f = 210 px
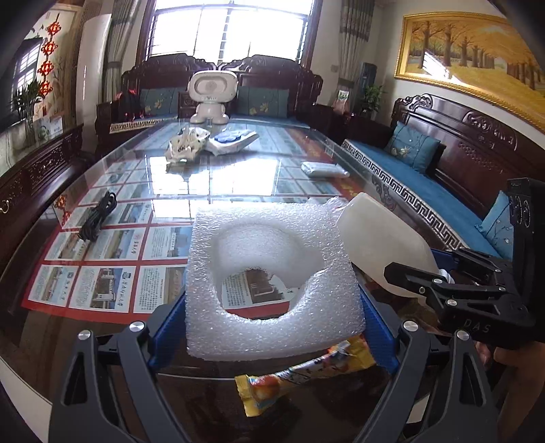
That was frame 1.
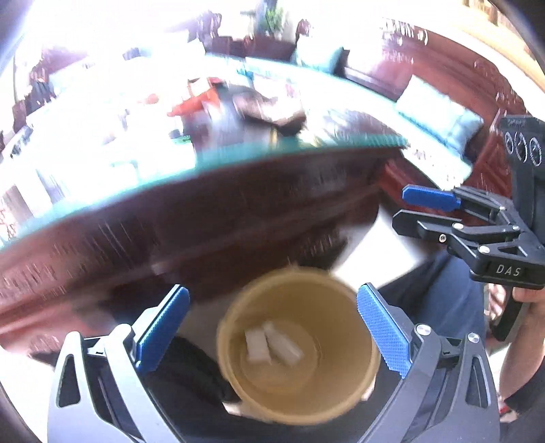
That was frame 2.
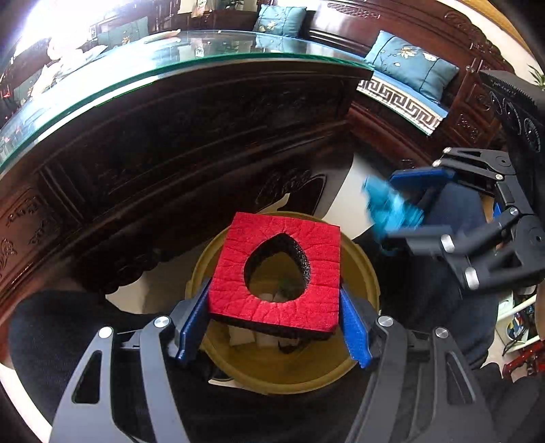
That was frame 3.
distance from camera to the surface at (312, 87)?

25.3 cm.

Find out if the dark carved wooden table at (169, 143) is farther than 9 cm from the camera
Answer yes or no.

Yes.

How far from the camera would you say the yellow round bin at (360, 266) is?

32.4 cm.

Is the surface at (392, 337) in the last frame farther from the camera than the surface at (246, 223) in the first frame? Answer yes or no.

No.

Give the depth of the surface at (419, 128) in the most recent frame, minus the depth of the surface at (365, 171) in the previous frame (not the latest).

18.3 cm.

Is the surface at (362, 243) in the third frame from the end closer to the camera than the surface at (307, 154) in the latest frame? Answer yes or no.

Yes.

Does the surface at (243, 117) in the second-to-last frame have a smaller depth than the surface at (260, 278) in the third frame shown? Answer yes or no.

Yes.

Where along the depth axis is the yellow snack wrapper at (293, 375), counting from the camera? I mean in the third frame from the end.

13.2 cm.

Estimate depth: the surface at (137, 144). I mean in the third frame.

16.1 cm.

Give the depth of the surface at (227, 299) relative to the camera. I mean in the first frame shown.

22.4 cm.

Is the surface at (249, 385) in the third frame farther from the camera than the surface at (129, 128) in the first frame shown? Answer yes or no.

No.

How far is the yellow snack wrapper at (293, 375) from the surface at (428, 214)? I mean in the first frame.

97.8 cm.

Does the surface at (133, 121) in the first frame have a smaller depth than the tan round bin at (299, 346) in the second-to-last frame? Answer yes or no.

No.

